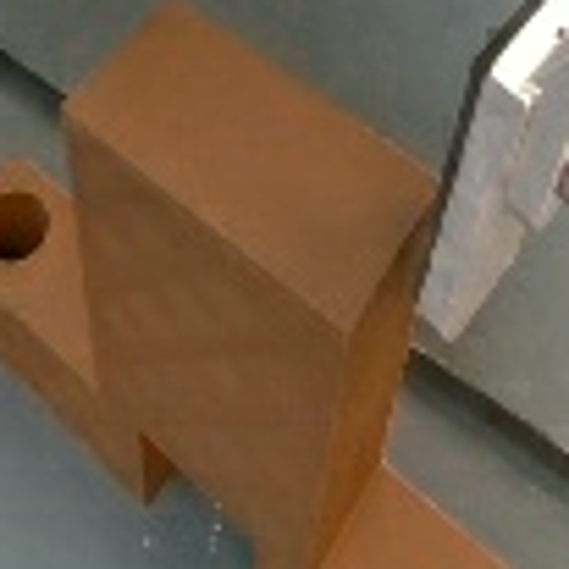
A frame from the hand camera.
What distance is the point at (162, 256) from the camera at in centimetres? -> 15.3 centimeters.
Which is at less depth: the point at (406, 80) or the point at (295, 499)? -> The point at (295, 499).
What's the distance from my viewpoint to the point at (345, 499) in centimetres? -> 18.3 centimeters.
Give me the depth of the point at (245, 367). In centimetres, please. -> 15.5 centimeters.
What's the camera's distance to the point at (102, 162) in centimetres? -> 15.0 centimeters.
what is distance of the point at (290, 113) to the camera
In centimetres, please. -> 15.2 centimeters.
